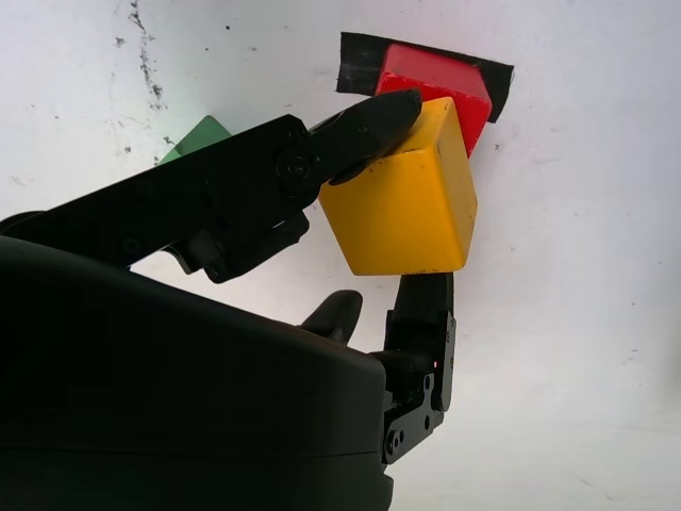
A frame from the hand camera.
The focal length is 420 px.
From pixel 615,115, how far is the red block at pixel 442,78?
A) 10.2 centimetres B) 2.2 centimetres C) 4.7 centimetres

A) 10.2 centimetres

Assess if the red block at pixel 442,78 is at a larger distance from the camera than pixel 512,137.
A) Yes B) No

B) No

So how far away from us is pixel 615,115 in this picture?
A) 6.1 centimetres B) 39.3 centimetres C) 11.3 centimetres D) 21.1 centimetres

D) 21.1 centimetres

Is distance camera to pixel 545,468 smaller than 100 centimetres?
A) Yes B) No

A) Yes

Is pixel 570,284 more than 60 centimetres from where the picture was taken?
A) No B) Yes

A) No

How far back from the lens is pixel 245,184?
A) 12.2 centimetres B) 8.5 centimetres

B) 8.5 centimetres

